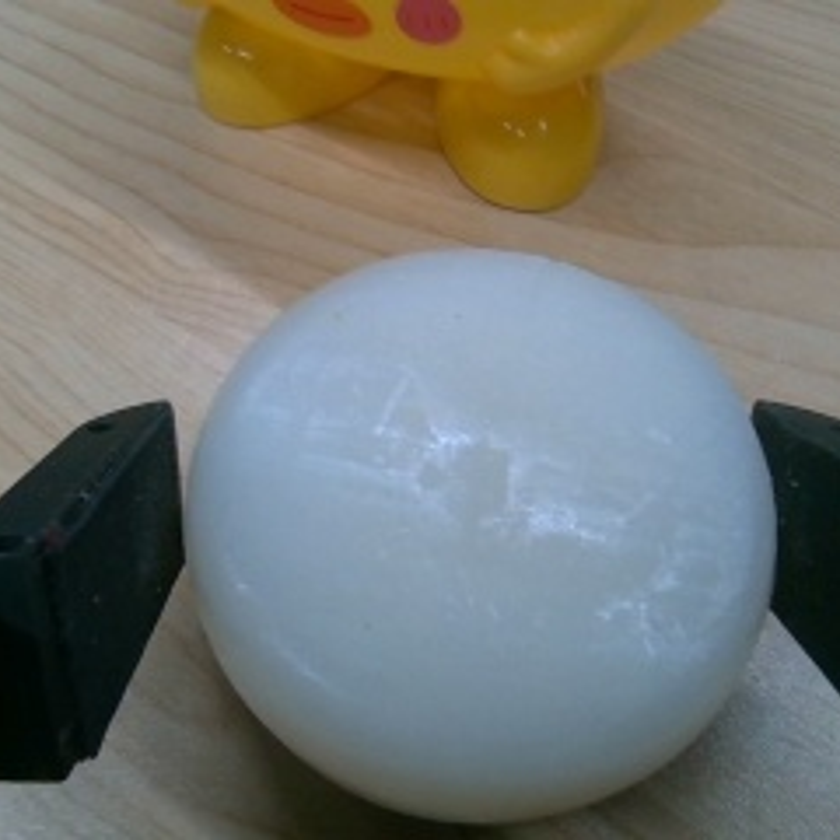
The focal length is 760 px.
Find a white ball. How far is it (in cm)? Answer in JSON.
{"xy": [481, 526], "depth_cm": 7.3}
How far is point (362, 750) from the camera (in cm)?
6.9
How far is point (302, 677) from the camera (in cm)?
7.1
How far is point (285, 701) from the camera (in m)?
0.07
